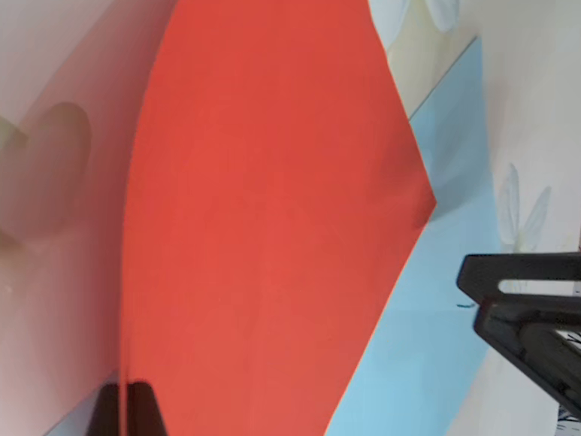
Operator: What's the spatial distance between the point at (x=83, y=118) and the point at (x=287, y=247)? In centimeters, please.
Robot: 9.5 centimeters
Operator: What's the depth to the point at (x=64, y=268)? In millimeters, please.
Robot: 118 millimeters
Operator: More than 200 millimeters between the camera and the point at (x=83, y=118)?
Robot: No
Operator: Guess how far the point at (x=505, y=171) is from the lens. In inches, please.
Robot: 14.5 inches
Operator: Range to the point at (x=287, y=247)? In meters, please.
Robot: 0.190 meters
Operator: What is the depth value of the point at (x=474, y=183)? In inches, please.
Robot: 12.9 inches
